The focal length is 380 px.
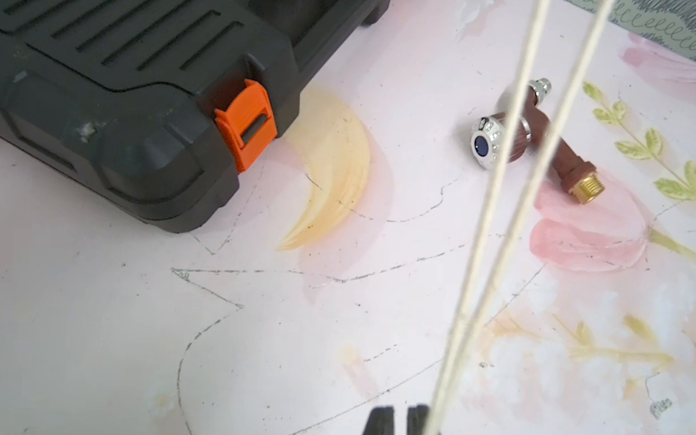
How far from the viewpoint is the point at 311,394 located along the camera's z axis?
0.724ft

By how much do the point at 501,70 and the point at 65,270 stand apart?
0.366m

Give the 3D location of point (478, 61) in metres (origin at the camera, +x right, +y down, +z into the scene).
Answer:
(0.127, -0.142, 0.349)

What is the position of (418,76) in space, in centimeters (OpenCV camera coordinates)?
(6.6, -12.0, 33.7)

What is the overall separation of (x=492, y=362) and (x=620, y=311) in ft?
0.340

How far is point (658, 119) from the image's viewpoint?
1.054ft

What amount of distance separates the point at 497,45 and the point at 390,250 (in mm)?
241

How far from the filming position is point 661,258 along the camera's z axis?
258mm

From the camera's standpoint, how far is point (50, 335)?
237 mm

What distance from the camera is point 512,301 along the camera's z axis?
244 millimetres

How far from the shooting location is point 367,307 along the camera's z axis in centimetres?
24.3

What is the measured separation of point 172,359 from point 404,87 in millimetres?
257

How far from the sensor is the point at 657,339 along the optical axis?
0.231m

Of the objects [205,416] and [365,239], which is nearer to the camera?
[205,416]

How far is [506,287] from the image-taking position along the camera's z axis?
9.75 inches

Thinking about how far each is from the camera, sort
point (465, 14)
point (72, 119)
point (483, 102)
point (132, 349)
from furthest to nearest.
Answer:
point (465, 14) > point (483, 102) > point (132, 349) > point (72, 119)

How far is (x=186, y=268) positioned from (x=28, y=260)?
0.091m

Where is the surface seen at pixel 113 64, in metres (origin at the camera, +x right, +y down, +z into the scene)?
(-0.124, -0.078, 0.223)

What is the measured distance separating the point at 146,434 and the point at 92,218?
0.134m

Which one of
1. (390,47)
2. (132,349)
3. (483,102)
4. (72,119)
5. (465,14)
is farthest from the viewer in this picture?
(465,14)

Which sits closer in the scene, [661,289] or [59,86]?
[59,86]

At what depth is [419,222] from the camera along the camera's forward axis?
27.0cm
